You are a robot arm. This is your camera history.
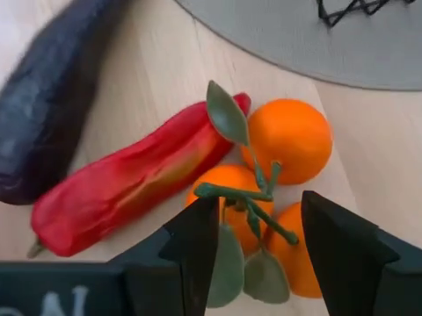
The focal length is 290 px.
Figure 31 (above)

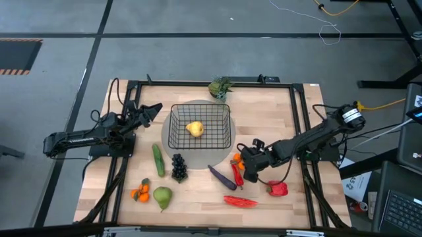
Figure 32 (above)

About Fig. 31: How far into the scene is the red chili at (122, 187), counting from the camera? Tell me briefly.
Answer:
In camera coordinates, the red chili at (122, 187) has a depth of 137 mm.
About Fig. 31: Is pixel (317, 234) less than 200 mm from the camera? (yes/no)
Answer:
yes
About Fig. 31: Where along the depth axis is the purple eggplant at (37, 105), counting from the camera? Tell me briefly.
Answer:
Along the camera's viewing axis, the purple eggplant at (37, 105) is 141 mm out.
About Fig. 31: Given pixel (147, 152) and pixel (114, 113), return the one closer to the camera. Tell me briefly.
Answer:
Between pixel (147, 152) and pixel (114, 113), the one that comes first in depth is pixel (147, 152).
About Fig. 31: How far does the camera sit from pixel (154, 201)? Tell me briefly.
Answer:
Pixel (154, 201) is at a depth of 146 mm.
